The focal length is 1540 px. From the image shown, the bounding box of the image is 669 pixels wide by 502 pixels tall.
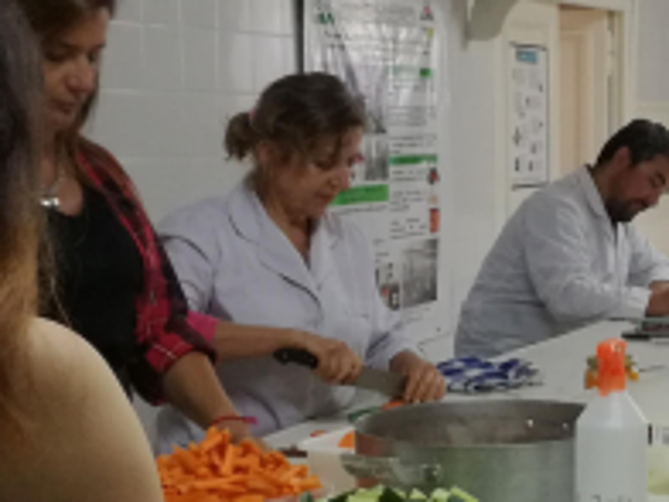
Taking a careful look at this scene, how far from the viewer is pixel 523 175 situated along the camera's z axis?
19.1ft

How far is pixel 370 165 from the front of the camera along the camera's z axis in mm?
4851

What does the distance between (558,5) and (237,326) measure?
3145mm

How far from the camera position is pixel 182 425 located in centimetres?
322

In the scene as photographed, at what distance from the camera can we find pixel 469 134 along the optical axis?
213 inches

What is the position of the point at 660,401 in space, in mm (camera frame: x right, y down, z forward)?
(640, 296, 2988)

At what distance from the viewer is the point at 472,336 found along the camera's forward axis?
481 cm

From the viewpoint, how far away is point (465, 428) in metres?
1.97

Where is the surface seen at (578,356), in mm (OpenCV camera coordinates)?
(605, 263, 3809)

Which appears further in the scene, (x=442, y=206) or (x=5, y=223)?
(x=442, y=206)

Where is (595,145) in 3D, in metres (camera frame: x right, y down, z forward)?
(1.09, -0.45, 6.41)

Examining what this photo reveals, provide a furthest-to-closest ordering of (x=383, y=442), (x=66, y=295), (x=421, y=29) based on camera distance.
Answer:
1. (x=421, y=29)
2. (x=66, y=295)
3. (x=383, y=442)

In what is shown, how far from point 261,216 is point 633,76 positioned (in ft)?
10.8

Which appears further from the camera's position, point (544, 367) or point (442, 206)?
point (442, 206)

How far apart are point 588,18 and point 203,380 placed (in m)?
3.80

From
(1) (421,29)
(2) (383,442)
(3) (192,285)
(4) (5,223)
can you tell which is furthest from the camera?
(1) (421,29)

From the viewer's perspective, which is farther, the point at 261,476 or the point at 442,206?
the point at 442,206

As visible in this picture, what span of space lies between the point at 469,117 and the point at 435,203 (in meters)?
0.37

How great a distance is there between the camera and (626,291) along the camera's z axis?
15.7 ft

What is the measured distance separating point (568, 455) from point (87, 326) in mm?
1286

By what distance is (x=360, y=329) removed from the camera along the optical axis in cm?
363

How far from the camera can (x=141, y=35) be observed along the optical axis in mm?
3927

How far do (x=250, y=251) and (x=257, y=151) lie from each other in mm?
223
